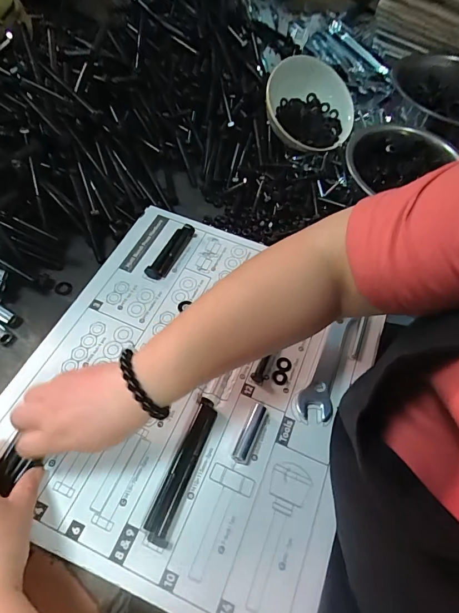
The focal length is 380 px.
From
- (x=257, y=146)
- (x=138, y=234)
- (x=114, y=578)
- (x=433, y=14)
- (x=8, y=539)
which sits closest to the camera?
(x=8, y=539)

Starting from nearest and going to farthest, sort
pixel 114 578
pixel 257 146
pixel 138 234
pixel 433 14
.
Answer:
pixel 114 578 → pixel 138 234 → pixel 257 146 → pixel 433 14

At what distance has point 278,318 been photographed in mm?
295

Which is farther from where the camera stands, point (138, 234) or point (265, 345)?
point (138, 234)

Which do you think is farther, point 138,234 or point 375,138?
point 375,138

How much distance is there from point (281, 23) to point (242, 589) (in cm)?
89.5

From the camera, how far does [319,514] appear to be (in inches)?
13.07

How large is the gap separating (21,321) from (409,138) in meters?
0.607

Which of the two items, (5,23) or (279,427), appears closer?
(279,427)

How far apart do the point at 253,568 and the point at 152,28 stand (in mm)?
683

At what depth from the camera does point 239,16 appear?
584 millimetres

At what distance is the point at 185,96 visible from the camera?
57.2 cm

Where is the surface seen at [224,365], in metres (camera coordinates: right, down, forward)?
(-0.004, 0.047, 0.299)

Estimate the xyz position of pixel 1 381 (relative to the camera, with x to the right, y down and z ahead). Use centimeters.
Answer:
(-23.4, 7.7, 38.7)

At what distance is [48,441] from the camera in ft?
0.938

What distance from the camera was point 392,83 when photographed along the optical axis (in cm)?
68.8

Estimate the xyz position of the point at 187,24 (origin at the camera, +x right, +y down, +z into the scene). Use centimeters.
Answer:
(-6.2, -41.4, 55.3)

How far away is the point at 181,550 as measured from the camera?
1.024 ft

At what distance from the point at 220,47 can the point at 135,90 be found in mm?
142

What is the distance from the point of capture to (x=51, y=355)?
0.394 m

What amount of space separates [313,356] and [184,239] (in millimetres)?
223

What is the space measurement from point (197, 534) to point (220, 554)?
0.024m

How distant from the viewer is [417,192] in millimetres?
254
